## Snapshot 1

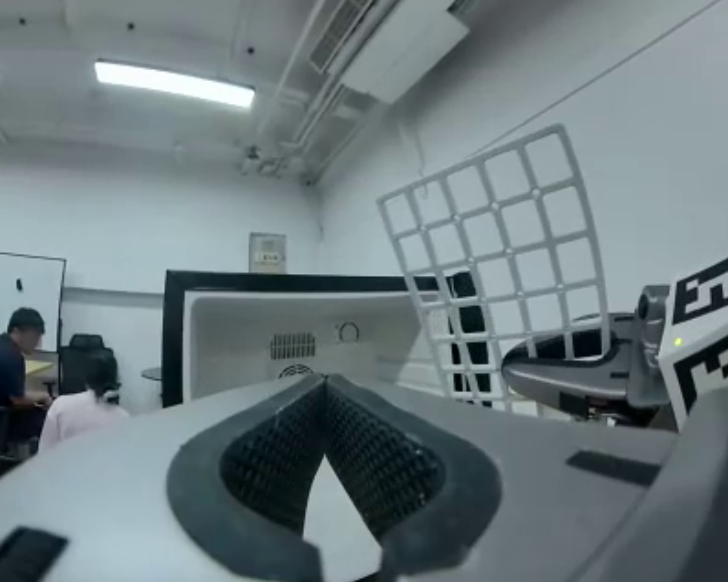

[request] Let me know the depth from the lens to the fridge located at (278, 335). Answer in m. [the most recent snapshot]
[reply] 0.51 m
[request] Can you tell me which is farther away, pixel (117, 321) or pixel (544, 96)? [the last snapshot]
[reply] pixel (117, 321)
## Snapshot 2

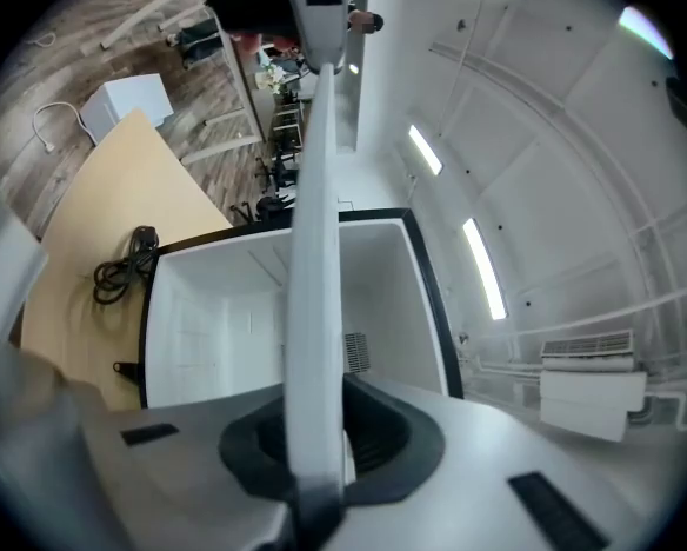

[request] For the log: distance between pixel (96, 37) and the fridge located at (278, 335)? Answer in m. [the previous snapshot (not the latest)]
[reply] 2.91 m
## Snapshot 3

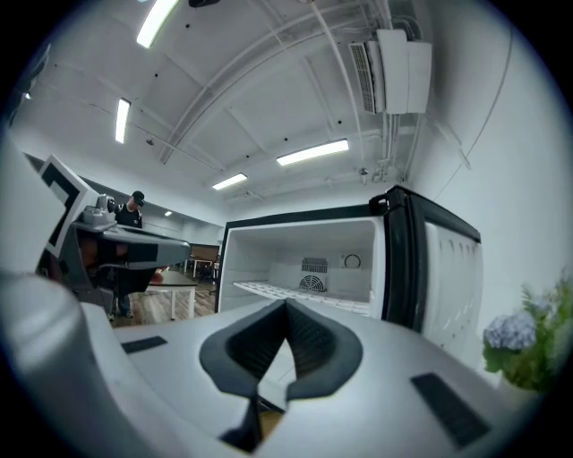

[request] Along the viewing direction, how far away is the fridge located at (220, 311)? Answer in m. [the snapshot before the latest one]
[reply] 0.38 m
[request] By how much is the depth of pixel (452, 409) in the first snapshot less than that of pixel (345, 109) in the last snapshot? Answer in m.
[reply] 1.54 m
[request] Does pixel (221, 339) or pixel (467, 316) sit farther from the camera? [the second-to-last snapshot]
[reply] pixel (467, 316)
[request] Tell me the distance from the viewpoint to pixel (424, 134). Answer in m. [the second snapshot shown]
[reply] 2.88 m
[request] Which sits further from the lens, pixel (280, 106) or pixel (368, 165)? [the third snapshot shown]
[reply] pixel (368, 165)
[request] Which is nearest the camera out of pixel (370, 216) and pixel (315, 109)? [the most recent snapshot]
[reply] pixel (370, 216)
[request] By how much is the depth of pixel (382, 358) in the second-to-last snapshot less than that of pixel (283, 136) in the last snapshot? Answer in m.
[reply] 1.97 m
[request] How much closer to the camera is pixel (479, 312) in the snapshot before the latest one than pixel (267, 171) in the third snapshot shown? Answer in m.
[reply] 0.97 m
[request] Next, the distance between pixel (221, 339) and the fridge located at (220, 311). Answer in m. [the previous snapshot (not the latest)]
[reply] 0.07 m
